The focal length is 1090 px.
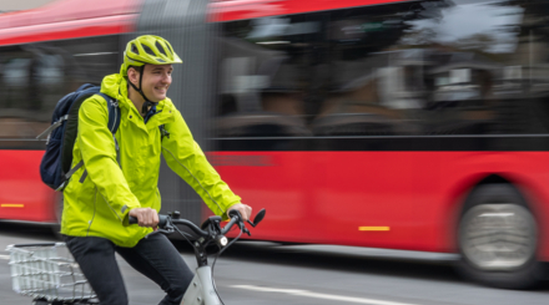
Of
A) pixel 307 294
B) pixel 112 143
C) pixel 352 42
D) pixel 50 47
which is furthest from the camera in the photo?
pixel 50 47

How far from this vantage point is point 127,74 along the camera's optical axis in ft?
13.4

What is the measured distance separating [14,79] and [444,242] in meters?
6.83

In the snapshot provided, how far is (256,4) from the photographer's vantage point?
11665mm

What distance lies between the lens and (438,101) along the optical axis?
10007mm

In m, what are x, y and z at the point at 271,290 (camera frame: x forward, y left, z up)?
(9.30, 0.03, -1.19)

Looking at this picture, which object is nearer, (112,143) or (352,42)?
(112,143)

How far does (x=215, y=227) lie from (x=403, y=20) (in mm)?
6731

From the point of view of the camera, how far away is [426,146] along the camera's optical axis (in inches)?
398

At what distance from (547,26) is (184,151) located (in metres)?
5.80

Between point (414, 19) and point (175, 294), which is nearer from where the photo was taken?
point (175, 294)

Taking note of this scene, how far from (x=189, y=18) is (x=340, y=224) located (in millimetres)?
3159

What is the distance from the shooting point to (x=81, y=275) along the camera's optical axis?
4.34 metres

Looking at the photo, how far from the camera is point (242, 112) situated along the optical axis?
462 inches

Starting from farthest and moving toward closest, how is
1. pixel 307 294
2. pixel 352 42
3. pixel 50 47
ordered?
pixel 50 47
pixel 352 42
pixel 307 294

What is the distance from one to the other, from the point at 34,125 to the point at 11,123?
526 mm

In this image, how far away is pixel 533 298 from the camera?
9.10 metres

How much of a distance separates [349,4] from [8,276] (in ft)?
13.8

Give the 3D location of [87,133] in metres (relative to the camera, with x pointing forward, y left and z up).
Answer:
(3.99, 0.69, 0.07)

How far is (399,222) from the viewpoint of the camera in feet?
33.8

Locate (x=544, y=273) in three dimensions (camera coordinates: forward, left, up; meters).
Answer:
(9.46, -2.30, -1.04)

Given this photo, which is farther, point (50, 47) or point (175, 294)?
point (50, 47)

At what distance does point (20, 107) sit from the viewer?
46.8 feet
